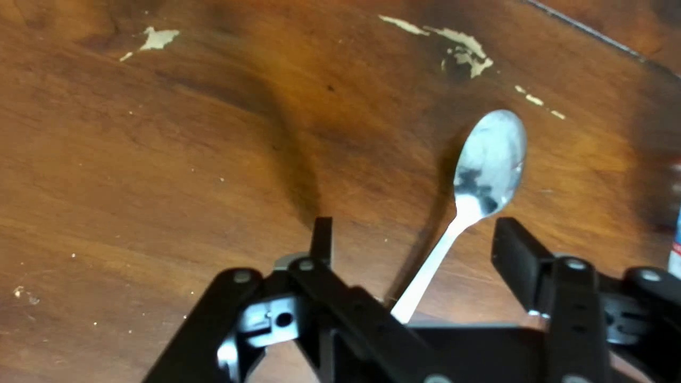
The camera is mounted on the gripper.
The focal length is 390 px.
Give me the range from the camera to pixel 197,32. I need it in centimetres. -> The depth is 15.1 centimetres.
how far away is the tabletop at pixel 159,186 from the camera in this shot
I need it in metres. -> Estimated at 0.165 metres.
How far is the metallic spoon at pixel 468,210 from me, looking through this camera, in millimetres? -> Depth: 177 millimetres.
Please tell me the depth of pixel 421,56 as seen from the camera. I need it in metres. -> I'd say 0.160 metres.
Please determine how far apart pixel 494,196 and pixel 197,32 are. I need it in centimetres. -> Looks like 14.1 centimetres.
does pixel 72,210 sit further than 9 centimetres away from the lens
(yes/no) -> Yes.
